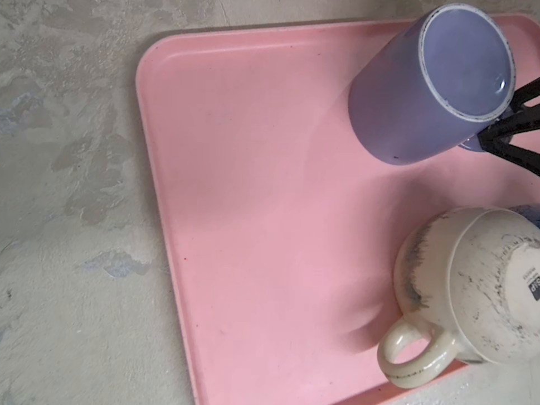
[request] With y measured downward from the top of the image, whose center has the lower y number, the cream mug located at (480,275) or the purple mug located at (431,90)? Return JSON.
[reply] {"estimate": "the purple mug"}
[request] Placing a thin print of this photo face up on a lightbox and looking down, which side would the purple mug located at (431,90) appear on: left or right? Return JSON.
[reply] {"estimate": "right"}
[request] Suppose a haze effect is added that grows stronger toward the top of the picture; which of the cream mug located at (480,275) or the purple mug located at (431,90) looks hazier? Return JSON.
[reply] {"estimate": "the purple mug"}
